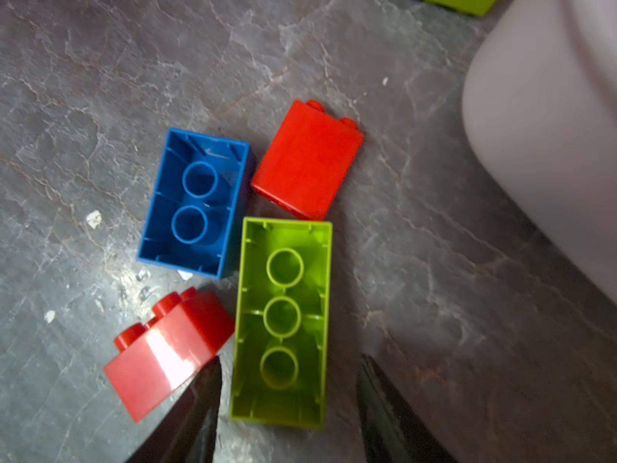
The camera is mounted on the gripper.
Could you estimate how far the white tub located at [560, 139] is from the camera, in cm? 7.8 centimetres.
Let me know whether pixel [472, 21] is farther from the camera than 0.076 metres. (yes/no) Yes.
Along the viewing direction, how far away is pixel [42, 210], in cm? 11.0 centimetres.
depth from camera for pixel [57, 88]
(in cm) 11.5 centimetres.
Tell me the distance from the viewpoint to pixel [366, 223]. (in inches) 4.6 inches.
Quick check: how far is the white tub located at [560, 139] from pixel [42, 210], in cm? 19.7 centimetres.
